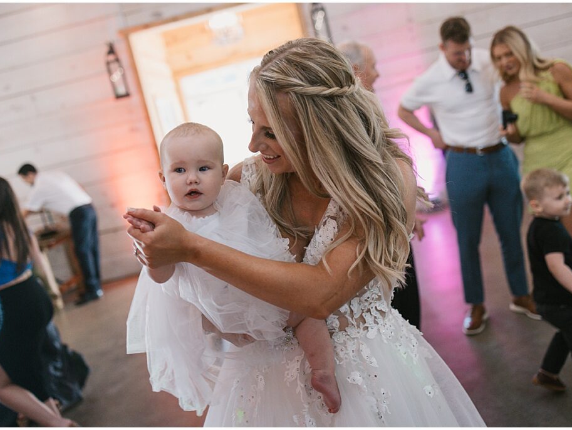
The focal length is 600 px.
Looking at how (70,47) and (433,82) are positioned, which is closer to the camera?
(433,82)

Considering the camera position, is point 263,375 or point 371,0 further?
point 371,0

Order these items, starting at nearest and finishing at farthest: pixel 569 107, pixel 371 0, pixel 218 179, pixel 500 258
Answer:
pixel 218 179 → pixel 569 107 → pixel 500 258 → pixel 371 0

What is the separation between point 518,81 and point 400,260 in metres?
2.52

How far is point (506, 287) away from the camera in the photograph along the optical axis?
417 centimetres

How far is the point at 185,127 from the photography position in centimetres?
156

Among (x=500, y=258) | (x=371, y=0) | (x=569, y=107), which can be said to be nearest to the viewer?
(x=569, y=107)

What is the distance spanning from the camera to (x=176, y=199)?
1544 millimetres

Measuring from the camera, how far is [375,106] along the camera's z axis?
60.3 inches

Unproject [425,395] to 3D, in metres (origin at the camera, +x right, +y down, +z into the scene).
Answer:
(0.39, 0.50, 1.67)

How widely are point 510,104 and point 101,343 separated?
3454mm

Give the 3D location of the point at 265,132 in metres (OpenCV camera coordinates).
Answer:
(-0.05, -0.19, 1.41)

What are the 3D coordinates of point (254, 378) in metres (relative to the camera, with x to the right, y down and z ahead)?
(-0.09, 0.45, 1.65)

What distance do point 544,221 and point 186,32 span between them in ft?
21.3

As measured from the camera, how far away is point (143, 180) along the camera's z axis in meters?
6.80

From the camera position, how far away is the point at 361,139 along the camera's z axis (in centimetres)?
142

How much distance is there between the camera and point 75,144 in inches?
267

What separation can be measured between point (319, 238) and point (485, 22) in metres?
5.46

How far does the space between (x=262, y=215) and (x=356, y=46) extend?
5.86 feet

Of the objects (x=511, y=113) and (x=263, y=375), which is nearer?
(x=263, y=375)

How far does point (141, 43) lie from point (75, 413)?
4.30 meters

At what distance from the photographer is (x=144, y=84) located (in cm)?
658

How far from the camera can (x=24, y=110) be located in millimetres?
6745
